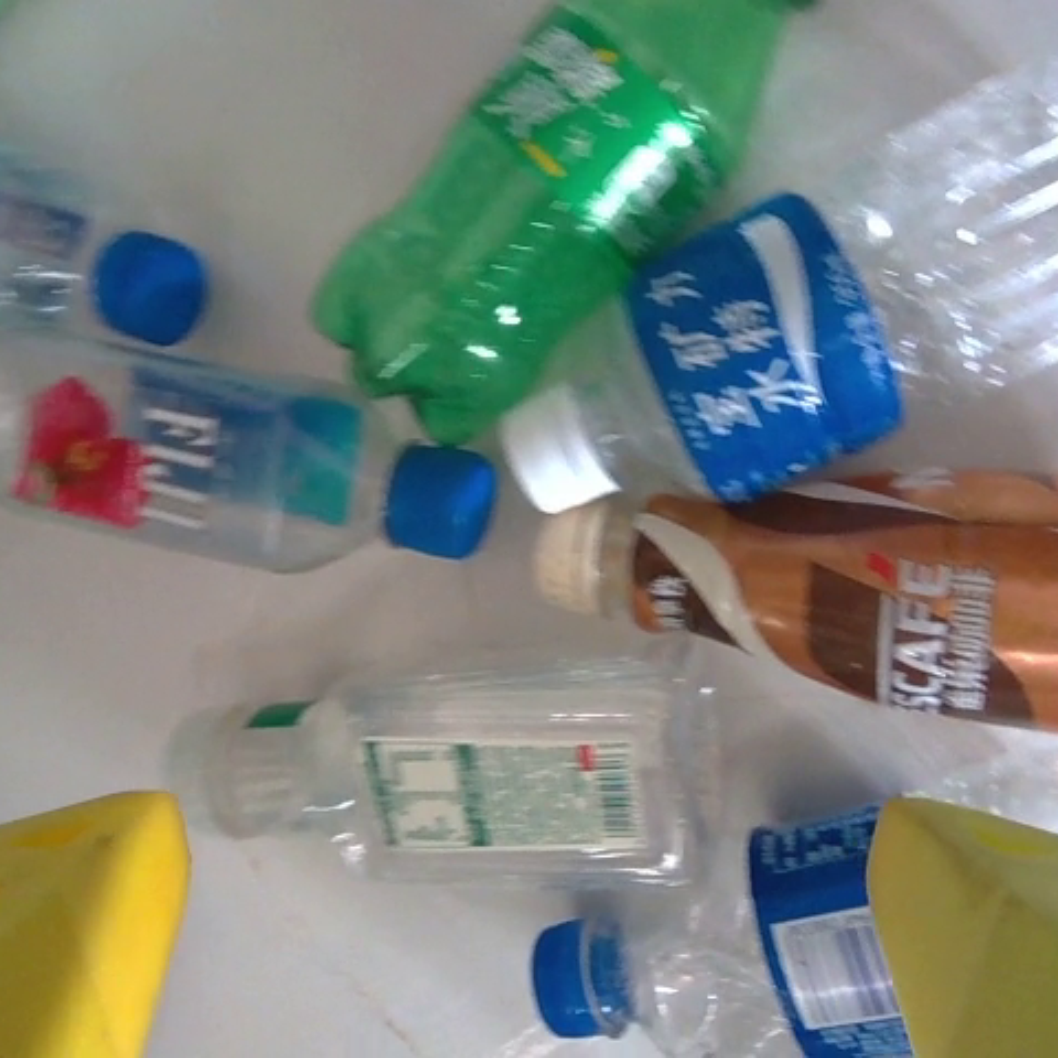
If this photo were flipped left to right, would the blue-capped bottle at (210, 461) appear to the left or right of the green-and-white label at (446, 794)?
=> Right
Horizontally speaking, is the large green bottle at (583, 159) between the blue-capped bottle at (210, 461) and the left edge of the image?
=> No
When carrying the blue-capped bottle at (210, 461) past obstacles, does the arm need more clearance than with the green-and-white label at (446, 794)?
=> Yes
